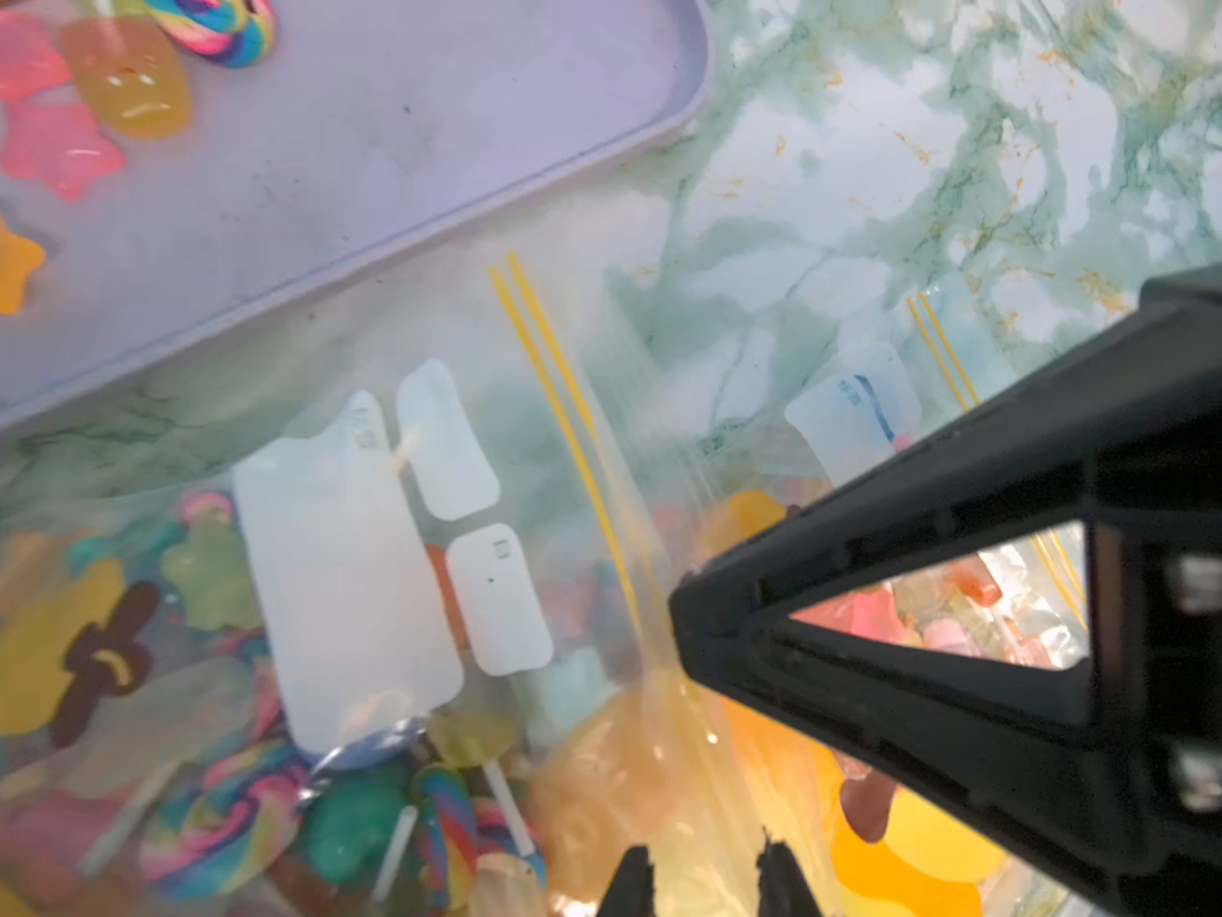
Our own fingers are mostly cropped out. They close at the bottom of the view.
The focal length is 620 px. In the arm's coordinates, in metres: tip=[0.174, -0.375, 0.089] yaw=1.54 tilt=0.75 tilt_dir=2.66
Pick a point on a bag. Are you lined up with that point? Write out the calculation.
Bag: pixel (352, 580)
Spot straight below the gripper: (696, 879)
Offset right in the image: about -0.054 m
Offset up in the image: about 0.045 m
Image right, in the arm's axes = (cos(yaw), sin(yaw)) = (cos(1.54), sin(1.54)) = (0.031, 1.000)
Image up, in the arm's axes = (-sin(yaw), cos(yaw)) = (-1.000, 0.031)
Move = offset right * image right + offset up * image up = -0.054 * (0.031, 1.000) + 0.045 * (-1.000, 0.031) = (-0.047, -0.053) m
New position = tip + move = (0.174, -0.375) + (-0.047, -0.053) = (0.127, -0.428) m
Distance to move = sqrt((-0.047)^2 + (-0.053)^2) = 0.071 m
Lined up (within 0.02 m)? 0.071 >= 0.02, so no
